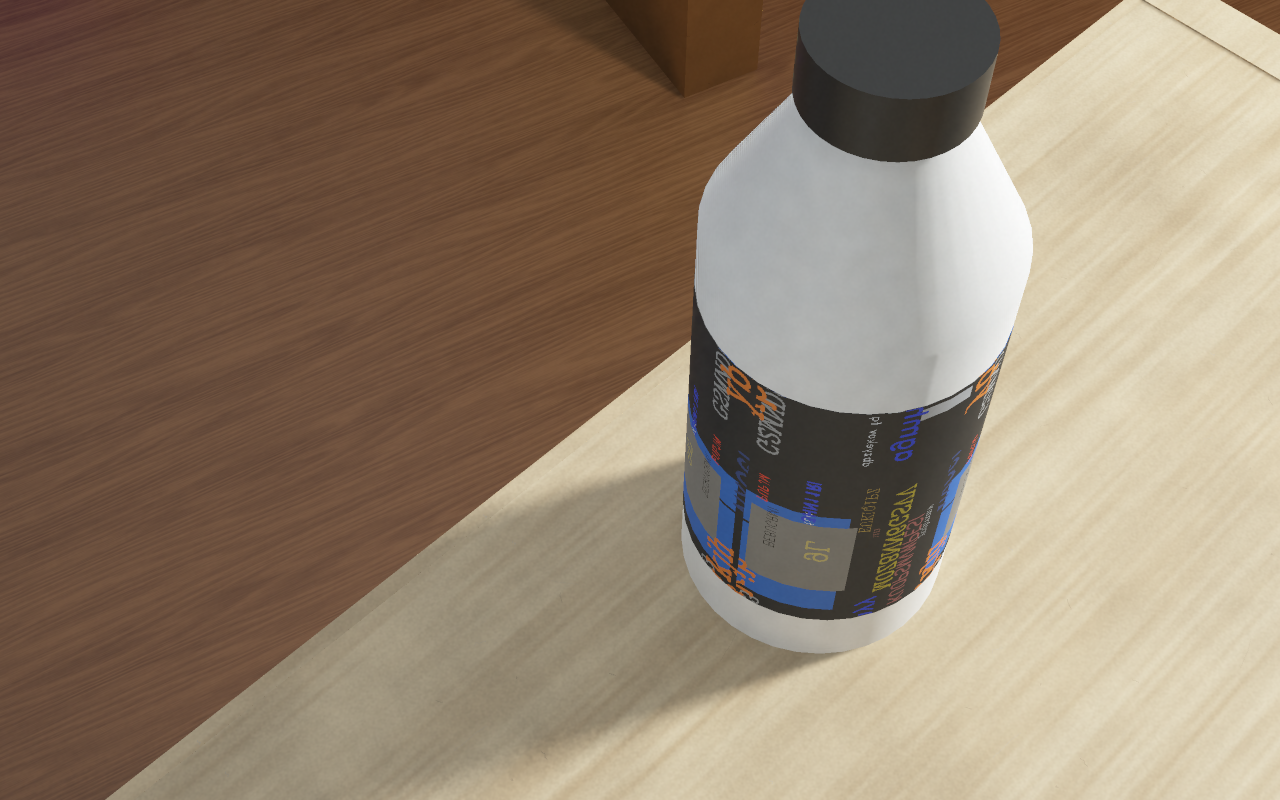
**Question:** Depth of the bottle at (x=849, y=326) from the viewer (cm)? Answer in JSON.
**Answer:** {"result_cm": 26.7}

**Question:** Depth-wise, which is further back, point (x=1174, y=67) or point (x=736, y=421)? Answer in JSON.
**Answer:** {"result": "point (x=1174, y=67)"}

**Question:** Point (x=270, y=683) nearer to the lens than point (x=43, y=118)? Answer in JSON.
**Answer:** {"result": true}

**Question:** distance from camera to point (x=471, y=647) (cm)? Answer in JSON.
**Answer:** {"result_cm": 35.3}

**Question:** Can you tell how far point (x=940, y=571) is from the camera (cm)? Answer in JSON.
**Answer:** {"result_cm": 36.4}

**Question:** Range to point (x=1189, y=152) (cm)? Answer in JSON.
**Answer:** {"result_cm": 43.8}

